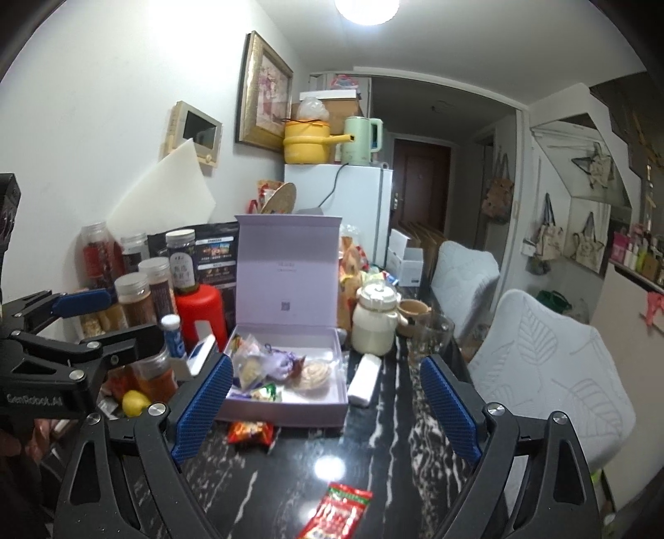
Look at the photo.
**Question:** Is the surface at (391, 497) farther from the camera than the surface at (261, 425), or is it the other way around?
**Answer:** surface at (261, 425)

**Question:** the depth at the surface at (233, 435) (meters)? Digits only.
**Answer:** 0.303

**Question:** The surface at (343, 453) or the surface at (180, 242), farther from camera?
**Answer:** surface at (180, 242)

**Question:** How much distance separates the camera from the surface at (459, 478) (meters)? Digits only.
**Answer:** 0.257

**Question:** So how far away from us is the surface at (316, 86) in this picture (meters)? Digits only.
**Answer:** 1.441

